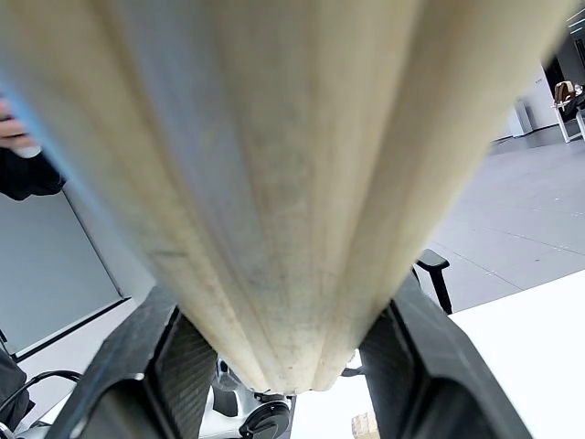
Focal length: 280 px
[INFO] estimated depth of point (579,318) (millimetres): 484
[INFO] point (571,369) depth (millimetres): 408
[INFO] camera depth of point (546,344) (millimetres): 471
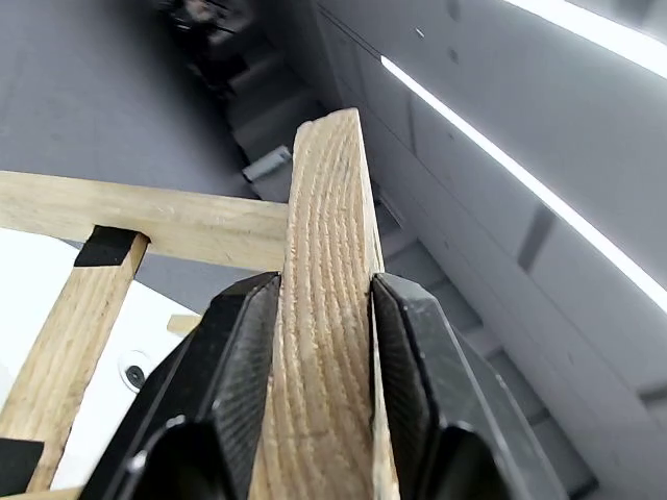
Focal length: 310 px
[INFO] estimated depth of point (361,183) (millimetres): 125
[INFO] point (337,417) depth (millimetres): 79
[INFO] camera depth of point (318,234) (millimetres): 113
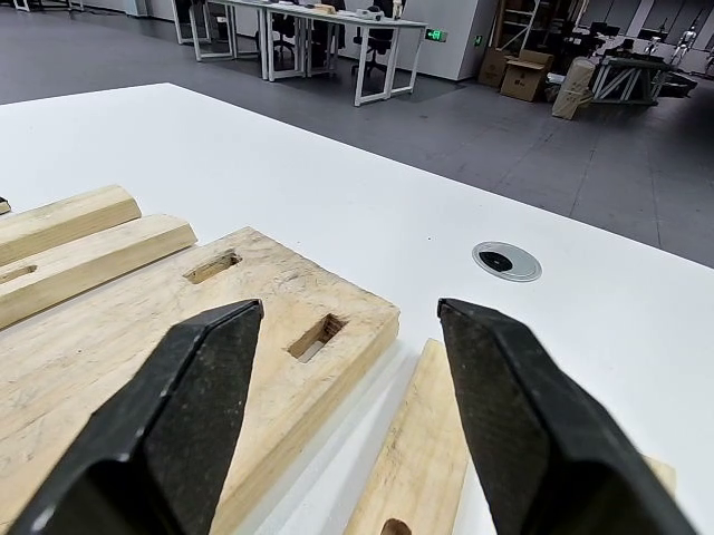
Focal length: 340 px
[INFO] estimated depth of point (394,470) (millimetres): 131
[INFO] point (354,420) depth (millimetres): 170
[INFO] camera depth of point (301,496) (millimetres): 143
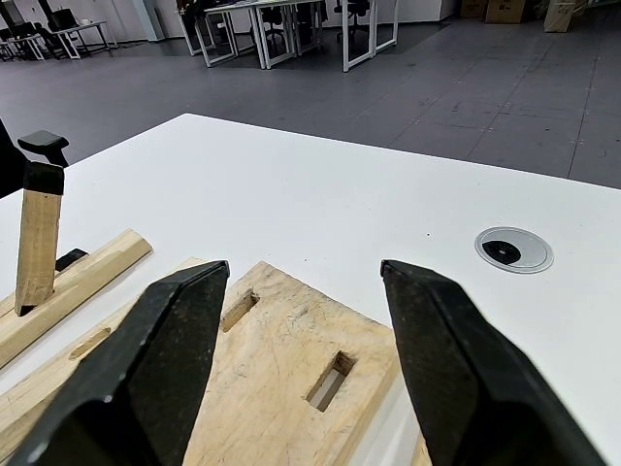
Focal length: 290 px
[INFO] estimated depth of point (301,179) (millimetres): 402
[INFO] point (216,297) depth (millimetres): 91
[INFO] camera depth of point (262,255) (millimetres): 306
